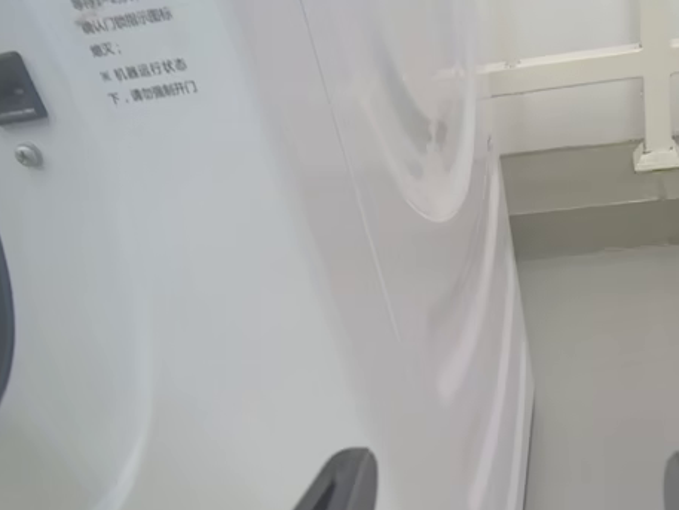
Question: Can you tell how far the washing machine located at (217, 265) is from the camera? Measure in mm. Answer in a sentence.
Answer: In camera coordinates, the washing machine located at (217, 265) has a depth of 262 mm.

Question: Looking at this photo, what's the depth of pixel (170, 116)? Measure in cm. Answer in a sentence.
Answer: From where the picture was taken, pixel (170, 116) is about 24.0 cm away.

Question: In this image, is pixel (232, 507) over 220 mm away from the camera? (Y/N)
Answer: Y.

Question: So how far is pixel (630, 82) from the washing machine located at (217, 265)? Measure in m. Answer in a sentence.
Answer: The Euclidean distance from pixel (630, 82) to the washing machine located at (217, 265) measures 0.889 m.

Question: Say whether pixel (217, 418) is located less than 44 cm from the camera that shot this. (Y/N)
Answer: Y.

